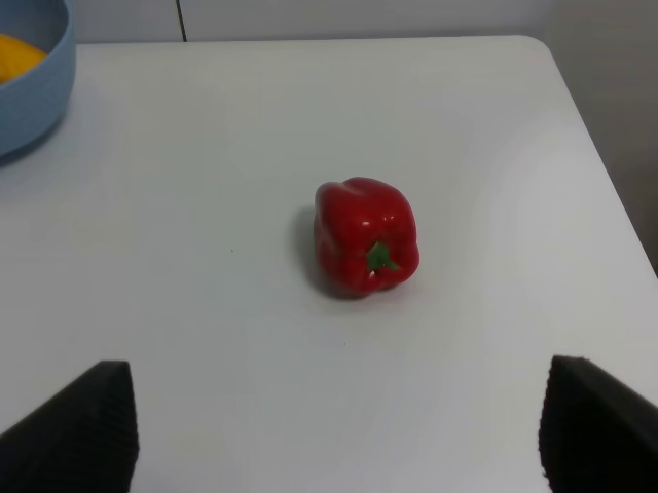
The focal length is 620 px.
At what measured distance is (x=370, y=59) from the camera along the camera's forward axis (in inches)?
26.12

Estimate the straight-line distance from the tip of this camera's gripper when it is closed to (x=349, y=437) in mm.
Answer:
289

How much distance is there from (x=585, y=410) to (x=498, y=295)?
0.371 m

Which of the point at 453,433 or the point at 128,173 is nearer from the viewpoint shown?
the point at 453,433

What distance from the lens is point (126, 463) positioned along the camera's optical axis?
0.113 meters

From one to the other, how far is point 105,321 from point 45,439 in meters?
0.384

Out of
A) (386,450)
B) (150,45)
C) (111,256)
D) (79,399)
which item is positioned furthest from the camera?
(150,45)

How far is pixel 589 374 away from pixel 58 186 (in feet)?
1.702

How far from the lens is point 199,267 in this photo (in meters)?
0.483

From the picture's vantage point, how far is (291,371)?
42.5 centimetres

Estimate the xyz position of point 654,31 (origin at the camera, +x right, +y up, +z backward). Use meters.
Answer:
(0.372, 0.249, -0.709)

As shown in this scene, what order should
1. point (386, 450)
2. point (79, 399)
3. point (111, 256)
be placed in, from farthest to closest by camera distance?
point (111, 256)
point (386, 450)
point (79, 399)

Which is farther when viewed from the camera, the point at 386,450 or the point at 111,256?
the point at 111,256

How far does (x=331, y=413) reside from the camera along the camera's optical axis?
15.96 inches

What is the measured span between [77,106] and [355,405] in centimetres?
41.1

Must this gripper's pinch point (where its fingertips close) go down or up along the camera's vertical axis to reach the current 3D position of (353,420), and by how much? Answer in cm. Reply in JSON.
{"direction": "down", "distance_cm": 8.0}

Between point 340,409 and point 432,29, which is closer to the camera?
point 340,409

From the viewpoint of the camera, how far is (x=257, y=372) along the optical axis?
42.5 cm

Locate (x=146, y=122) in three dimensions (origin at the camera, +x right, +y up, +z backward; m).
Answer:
(-0.172, 0.122, -0.595)

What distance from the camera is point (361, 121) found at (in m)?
0.597

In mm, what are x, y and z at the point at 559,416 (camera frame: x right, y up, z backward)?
(42, -30, -114)

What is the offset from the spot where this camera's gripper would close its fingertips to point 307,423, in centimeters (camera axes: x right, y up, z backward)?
(-1.7, -8.1, -28.2)

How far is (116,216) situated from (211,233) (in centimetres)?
8.3

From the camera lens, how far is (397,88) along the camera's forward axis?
0.630 metres

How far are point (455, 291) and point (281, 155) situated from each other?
0.207 meters

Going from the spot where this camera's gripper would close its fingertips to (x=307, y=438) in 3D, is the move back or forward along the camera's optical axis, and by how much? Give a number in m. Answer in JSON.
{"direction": "forward", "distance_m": 0.276}

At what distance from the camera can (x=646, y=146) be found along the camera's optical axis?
34.33 inches
